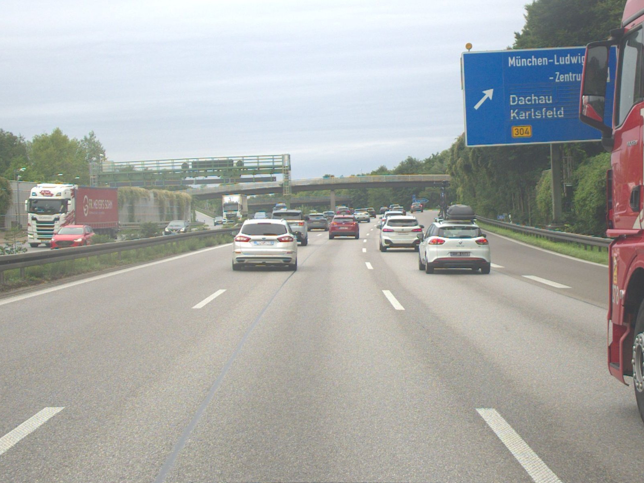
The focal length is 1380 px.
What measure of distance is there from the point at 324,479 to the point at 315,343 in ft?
28.4

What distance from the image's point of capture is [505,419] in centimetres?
1066

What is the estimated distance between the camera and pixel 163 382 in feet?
42.0

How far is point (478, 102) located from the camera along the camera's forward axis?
72913mm

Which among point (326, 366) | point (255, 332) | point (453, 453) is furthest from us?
point (255, 332)

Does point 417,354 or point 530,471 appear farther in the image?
point 417,354

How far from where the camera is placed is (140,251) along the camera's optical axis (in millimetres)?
45737

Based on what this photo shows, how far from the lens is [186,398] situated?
11831mm

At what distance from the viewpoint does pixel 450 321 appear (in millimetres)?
20485

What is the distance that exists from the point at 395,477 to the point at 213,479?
3.57 feet

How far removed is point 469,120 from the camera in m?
73.3

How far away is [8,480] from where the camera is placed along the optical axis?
320 inches

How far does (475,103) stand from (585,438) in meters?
63.7

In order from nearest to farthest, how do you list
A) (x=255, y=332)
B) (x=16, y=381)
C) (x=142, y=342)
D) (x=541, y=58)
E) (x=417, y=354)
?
(x=16, y=381) < (x=417, y=354) < (x=142, y=342) < (x=255, y=332) < (x=541, y=58)

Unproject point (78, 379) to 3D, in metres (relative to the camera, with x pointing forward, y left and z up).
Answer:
(13.05, 2.30, -1.30)

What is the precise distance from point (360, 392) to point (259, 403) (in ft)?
3.64

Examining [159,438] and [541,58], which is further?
[541,58]

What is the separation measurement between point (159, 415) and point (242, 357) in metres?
4.67

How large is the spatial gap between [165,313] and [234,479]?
14.0 meters

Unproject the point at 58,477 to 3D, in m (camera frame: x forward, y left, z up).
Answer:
(8.14, 1.55, -1.38)

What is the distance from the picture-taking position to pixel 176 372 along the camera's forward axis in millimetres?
13644

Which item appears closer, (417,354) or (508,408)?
(508,408)

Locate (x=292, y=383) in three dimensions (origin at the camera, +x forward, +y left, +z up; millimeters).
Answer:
(12871, 273, -1314)
